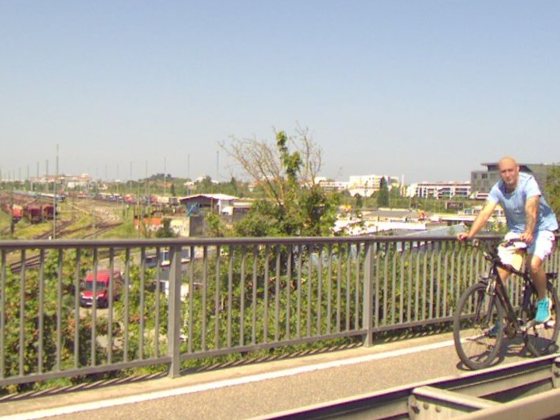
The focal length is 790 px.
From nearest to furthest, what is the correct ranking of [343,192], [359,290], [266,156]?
[359,290]
[266,156]
[343,192]

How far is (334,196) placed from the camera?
15.4 m

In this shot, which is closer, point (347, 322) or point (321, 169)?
point (347, 322)

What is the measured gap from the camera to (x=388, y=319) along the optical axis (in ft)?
25.5

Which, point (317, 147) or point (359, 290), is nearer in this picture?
point (359, 290)

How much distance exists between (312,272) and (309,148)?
27.1ft

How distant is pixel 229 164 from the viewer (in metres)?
16.1

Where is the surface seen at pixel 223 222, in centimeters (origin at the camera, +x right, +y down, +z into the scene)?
(-117, 25, 1611)

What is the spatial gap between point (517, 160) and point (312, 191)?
309 inches

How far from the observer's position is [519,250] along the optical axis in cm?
751

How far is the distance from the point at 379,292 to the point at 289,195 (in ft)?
23.8

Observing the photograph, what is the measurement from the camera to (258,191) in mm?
15594

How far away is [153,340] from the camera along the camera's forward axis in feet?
36.6

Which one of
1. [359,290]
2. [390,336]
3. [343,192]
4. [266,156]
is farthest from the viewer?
[343,192]

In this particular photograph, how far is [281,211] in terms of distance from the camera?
15.4m

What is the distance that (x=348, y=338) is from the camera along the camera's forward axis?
8.14 metres

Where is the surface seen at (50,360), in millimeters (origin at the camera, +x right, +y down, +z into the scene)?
(-11588, 7317, 38902)

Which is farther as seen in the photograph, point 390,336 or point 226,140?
point 226,140

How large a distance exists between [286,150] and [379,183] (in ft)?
7.37

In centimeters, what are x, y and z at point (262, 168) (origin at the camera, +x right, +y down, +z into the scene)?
(-35, -74, 1459)

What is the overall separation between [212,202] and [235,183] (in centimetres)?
62

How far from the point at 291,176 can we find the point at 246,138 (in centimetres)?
180

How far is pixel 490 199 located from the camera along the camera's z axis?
24.5ft
